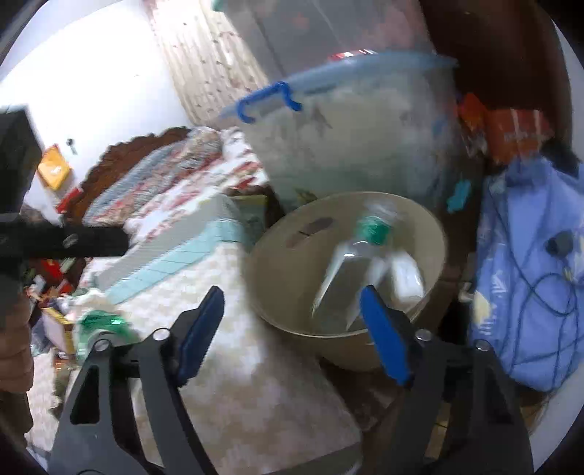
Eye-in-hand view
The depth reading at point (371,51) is 197 millimeters.
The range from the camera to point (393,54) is 173 millimeters.
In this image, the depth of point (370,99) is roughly 235 millimeters.
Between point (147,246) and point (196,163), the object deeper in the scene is point (196,163).
